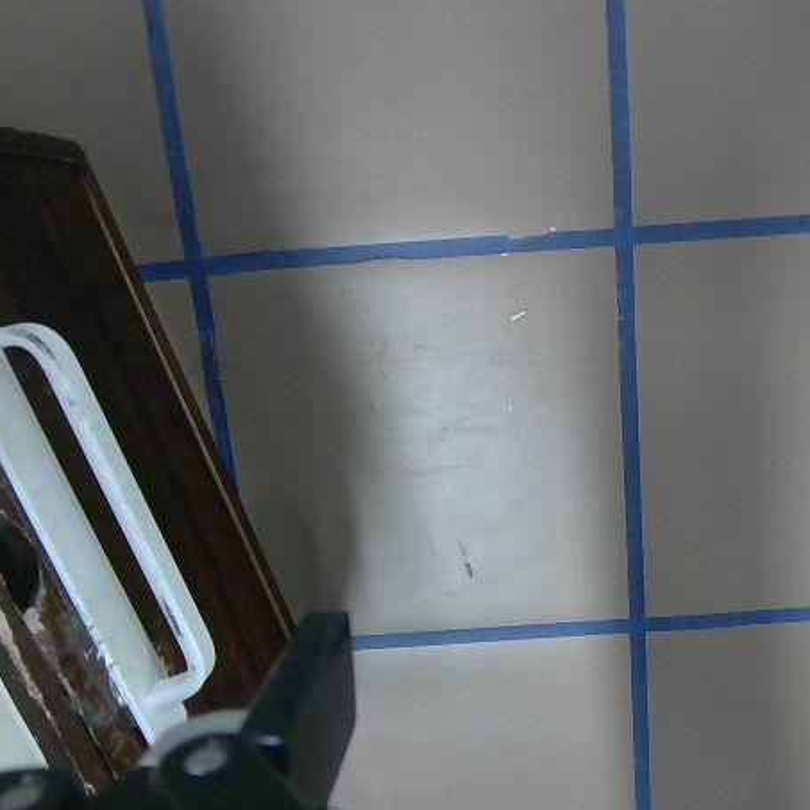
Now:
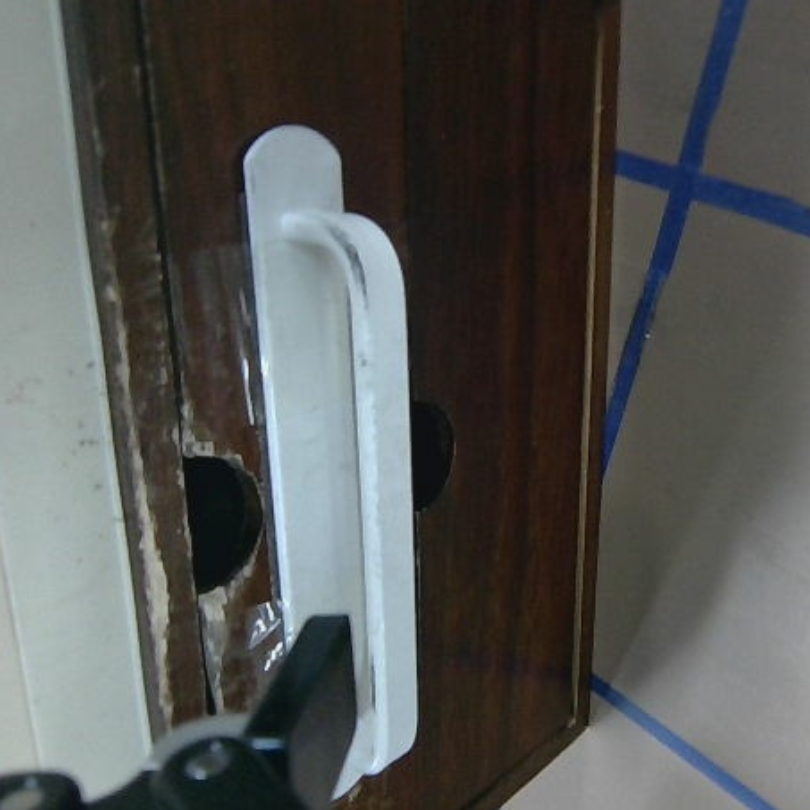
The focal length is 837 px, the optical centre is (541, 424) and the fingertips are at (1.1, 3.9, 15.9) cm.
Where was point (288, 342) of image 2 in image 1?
[4, 422]
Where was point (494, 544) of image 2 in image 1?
[189, 552]
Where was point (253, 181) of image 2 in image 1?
out of view
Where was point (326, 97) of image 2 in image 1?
out of view
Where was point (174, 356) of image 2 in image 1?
out of view
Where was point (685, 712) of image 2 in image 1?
[377, 611]
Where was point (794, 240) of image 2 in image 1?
[283, 273]
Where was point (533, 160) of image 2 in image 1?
[87, 282]
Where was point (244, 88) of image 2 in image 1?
out of view
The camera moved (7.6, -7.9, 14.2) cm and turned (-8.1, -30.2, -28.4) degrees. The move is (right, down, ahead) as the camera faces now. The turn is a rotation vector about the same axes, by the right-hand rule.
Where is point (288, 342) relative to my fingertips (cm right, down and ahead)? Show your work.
Same point in image 1: (4, 422)
Lens distortion: small
Corrected for the turn = (4, 422) rotated by (8.1, 30.2, 28.4) degrees = (566, 191)
Shift in x = 566 - 288 = 278 px
Pixels from centre = 566 - 541 = 25 px
Depth = (focal length * move right - pixels from centre * move ahead) / shift = (837 * 7.6 - 25 * 14.2) / 278 = (6361.2 - 355) / 278 = 6006.2 / 278 = 21.6 cm
Right of the camera = (x - centre x) * depth / focal length = (288 - 541) * 21.6 / 837 = -6.5 cm
Down from the camera = (y - centre y) * depth / focal length = (342 - 424) * 21.6 / 837 = -2.1 cm
Offset = (right, down, depth) - fingertips = (-6.5, -2.1, 21.6) - (1.1, 3.9, 15.9) = (-7.6, -6.0, 5.7) cm
Between the fingers? no
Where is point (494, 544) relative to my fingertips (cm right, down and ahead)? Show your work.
Same point in image 1: (189, 552)
Lens distortion: small
Corrected for the turn = (189, 552) rotated by (8.1, 30.2, 28.4) degrees = (645, 366)
Shift in y = 366 - 544 = -178 px
Pixels from centre = 366 - 424 = -58 px
Depth = (focal length * move down - pixels from centre * move ahead) / shift = (837 * (-7.9) - (-58) * 14.2) / (-178) = (-6612.3 - (-823.6)) / (-178) = -5788.7 / (-178) = 32.5 cm
Right of the camera = (x - centre x) * depth / focal length = (494 - 541) * 32.5 / 837 = -1.8 cm
Down from the camera = (y - centre y) * depth / focal length = (544 - 424) * 32.5 / 837 = 4.7 cm
Offset = (right, down, depth) - fingertips = (-1.8, 4.7, 32.5) - (1.1, 3.9, 15.9) = (-2.9, 0.8, 16.6) cm
Between the fingers? no
